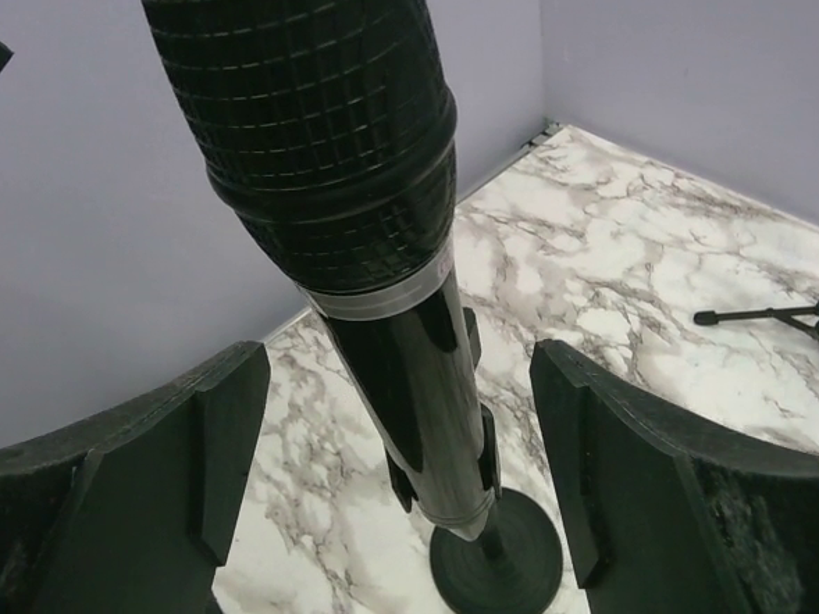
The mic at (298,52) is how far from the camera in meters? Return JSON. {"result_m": 0.072}
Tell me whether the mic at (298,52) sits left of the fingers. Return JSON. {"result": true}
